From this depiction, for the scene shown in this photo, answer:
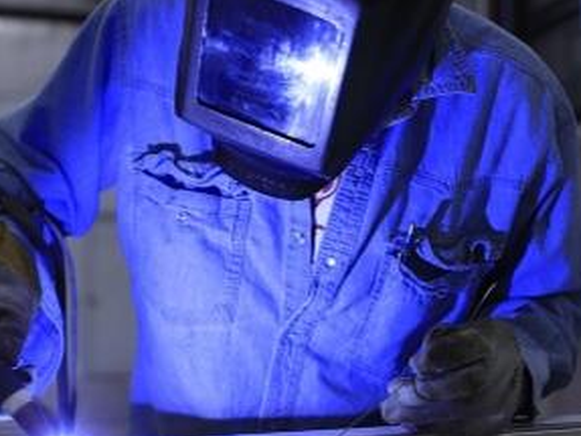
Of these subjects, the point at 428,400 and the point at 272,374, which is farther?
the point at 272,374

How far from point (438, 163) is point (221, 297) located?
0.32m

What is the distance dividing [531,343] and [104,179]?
0.61 meters

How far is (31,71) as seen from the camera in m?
9.72

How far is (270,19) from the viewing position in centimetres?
72

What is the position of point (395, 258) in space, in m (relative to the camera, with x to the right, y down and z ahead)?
(0.13, 0.05, 1.11)

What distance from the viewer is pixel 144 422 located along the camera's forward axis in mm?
1218

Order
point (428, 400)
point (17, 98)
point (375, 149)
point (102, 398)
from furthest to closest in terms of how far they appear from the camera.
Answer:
point (17, 98) > point (102, 398) > point (375, 149) > point (428, 400)

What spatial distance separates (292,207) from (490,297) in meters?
0.30

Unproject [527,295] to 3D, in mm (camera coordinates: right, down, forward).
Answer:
(303, 99, 1123)

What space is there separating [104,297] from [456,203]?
17.8ft

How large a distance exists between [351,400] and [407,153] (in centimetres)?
32

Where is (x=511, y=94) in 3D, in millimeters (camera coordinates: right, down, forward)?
(283, -157, 1135)

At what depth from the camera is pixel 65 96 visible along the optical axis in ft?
3.73

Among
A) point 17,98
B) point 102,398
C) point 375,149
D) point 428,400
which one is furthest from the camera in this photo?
point 17,98

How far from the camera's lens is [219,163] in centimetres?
91

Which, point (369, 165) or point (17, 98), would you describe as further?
point (17, 98)

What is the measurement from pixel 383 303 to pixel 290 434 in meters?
0.34

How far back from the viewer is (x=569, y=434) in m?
0.87

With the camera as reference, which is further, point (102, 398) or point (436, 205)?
point (102, 398)

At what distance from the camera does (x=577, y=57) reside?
22.5 feet

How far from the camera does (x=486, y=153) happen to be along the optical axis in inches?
44.5

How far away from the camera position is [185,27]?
2.54 feet
